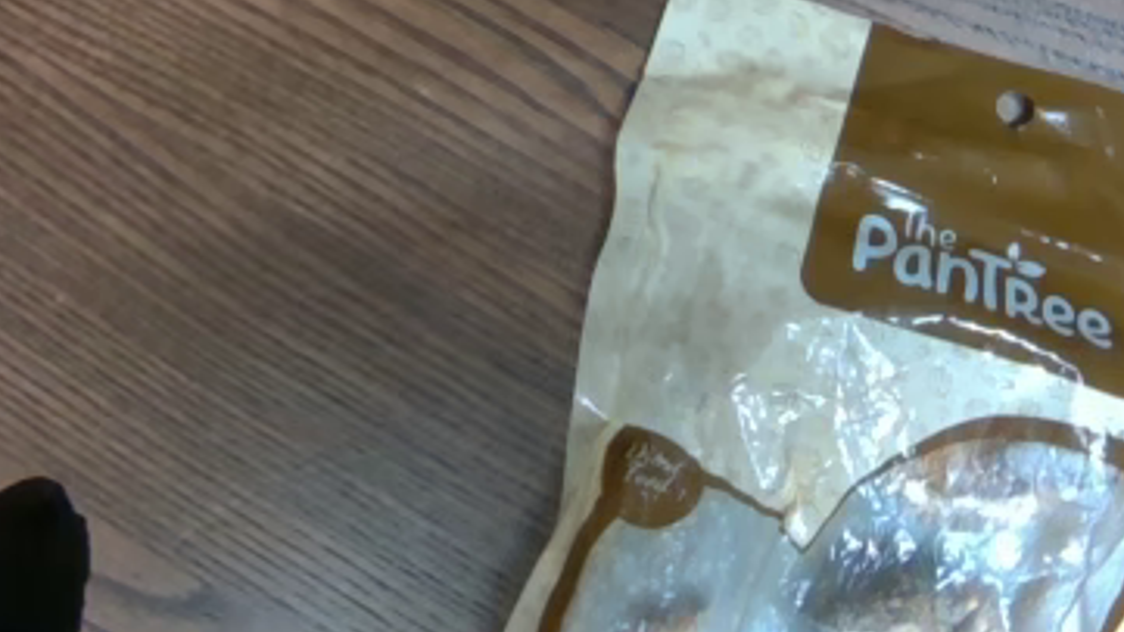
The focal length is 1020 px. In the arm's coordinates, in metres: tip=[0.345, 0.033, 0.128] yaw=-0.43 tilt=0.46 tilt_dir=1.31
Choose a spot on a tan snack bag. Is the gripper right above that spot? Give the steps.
Tan snack bag: at (982, 291)
Spot straight below the gripper: (643, 342)
Gap right in the image ≈ 0.067 m
Gap up in the image ≈ 0.013 m
Image right, in the arm's axes = (cos(yaw), sin(yaw)) = (cos(-0.43), sin(-0.43)) = (0.909, -0.417)
Image up, in the arm's axes = (-sin(yaw), cos(yaw)) = (0.417, 0.909)
Move = gap right × image right + gap up × image up = 0.067 × (0.909, -0.417) + 0.013 × (0.417, 0.909) = (0.066, -0.016) m
Target = tip + move = (0.345, 0.033) + (0.066, -0.016) = (0.411, 0.017) m
Distance to move = √(0.066² + (-0.016)²) = 0.068 m
Lined up (within 0.02 m)? 0.068 ≥ 0.02, so no
